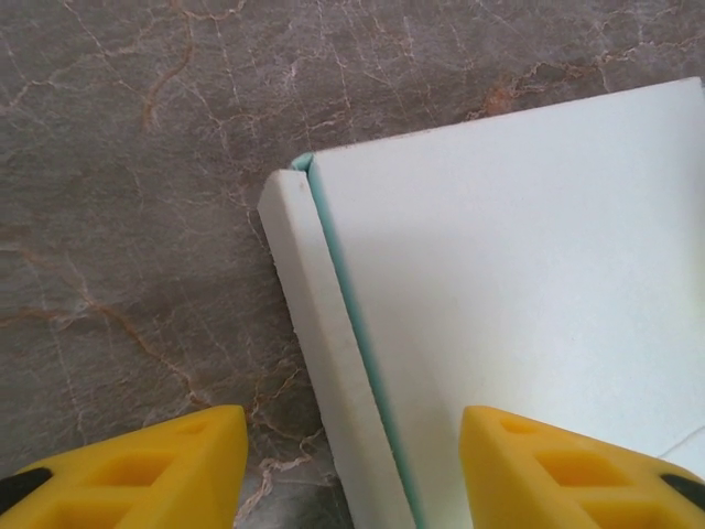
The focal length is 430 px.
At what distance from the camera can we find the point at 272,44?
5.37 inches

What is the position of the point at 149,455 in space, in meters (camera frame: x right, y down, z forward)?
(-0.033, 0.031, 0.071)

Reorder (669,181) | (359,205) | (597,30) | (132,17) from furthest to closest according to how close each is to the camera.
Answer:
(597,30)
(669,181)
(132,17)
(359,205)

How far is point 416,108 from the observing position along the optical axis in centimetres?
15.3

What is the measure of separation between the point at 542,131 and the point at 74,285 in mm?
134

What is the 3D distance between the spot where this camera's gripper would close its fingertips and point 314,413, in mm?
37

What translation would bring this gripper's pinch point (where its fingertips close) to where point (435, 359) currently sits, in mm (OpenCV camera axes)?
(20, -13, 8)

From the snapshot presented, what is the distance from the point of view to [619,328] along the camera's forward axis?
0.13 metres

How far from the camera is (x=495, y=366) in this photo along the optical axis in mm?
108

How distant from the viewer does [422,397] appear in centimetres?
10.0

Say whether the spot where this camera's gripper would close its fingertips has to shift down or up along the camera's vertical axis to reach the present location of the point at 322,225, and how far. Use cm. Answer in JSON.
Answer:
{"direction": "up", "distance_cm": 4.4}

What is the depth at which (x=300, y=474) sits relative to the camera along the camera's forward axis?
0.12m

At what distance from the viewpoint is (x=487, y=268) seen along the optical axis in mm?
110

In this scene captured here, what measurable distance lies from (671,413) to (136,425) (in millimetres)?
157

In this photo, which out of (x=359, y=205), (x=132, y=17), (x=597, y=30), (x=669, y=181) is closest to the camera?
(x=359, y=205)

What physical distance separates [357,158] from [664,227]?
11.0 cm

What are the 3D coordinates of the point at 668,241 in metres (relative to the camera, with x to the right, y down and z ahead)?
(0.105, -0.008, 0.140)

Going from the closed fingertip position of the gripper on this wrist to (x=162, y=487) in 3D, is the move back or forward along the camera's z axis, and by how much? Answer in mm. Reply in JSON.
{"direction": "back", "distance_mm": 34}

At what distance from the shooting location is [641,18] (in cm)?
20.3

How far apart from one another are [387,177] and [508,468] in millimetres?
65

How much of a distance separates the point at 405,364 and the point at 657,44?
0.21 m

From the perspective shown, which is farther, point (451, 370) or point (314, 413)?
point (314, 413)

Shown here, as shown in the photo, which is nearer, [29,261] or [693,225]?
[29,261]

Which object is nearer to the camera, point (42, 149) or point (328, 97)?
point (42, 149)

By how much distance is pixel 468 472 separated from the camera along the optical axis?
0.09 meters

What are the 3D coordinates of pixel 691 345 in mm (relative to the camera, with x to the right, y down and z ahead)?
(113, 26, 140)

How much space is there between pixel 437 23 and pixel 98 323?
15.2 cm
